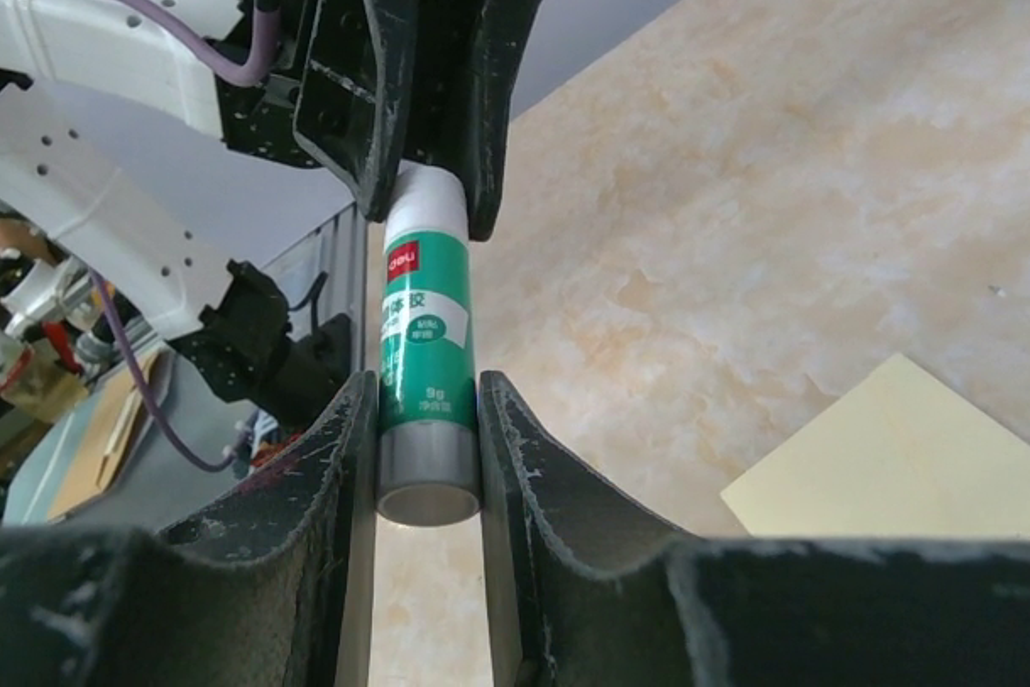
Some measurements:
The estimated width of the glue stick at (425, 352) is 1.7 centimetres.
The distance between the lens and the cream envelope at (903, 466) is 31.7 centimetres.
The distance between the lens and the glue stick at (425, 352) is 13.9 centimetres.
